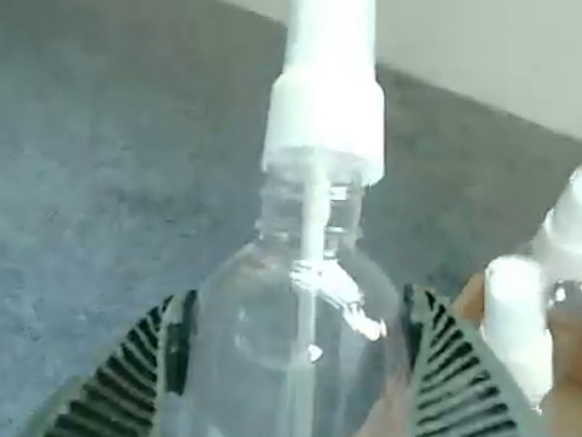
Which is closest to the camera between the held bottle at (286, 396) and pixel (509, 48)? held bottle at (286, 396)
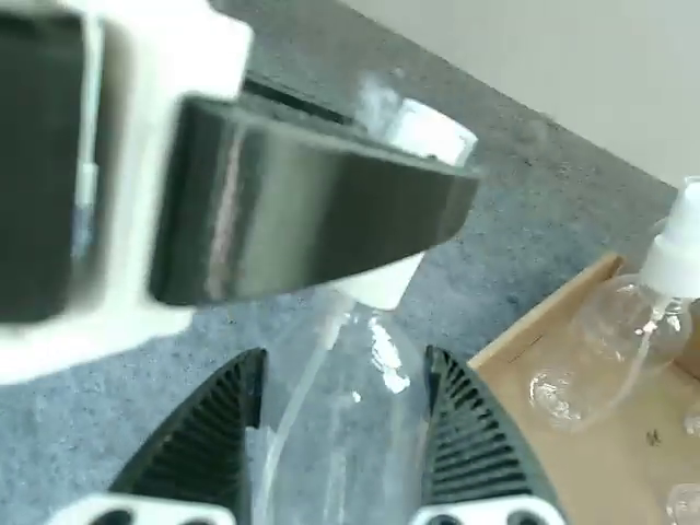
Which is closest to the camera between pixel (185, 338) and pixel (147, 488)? pixel (147, 488)
